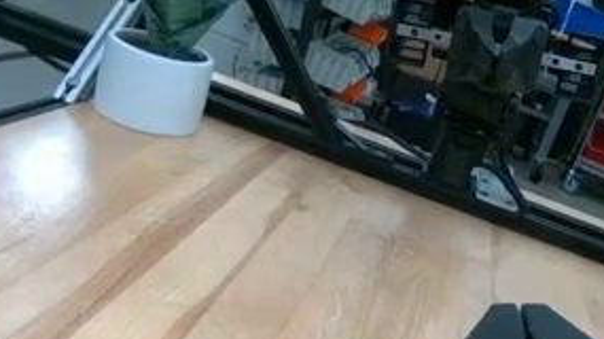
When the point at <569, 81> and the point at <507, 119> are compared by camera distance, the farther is the point at <507, 119>.
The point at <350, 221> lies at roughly 0.62 m from the camera.
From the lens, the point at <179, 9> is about 0.66 m away.
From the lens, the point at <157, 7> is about 0.66 m away.
